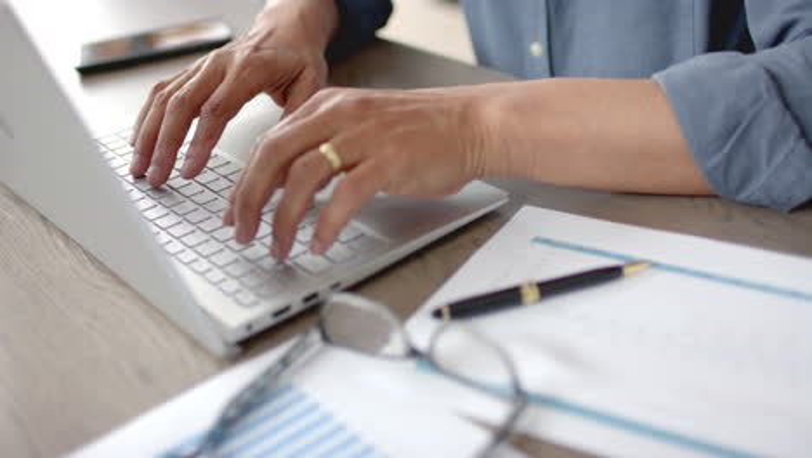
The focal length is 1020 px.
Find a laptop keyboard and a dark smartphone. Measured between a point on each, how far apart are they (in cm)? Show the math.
Laptop keyboard: pixel (212, 238), depth ~ 67.2 cm
Dark smartphone: pixel (153, 45), depth ~ 102.5 cm
Difference in the image plane ~ 22.8 cm
Depth difference = 102.5 - 67.2 = 35.3 cm
Distance = sqrt(difference in the image plane**2 + depth difference**2) = sqrt(22.8**2 + 35.3**2) = 42.0 cm
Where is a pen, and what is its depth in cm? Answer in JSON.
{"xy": [535, 292], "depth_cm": 60.1}
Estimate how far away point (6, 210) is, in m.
0.77
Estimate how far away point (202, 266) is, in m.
0.64
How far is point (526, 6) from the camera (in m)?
0.99
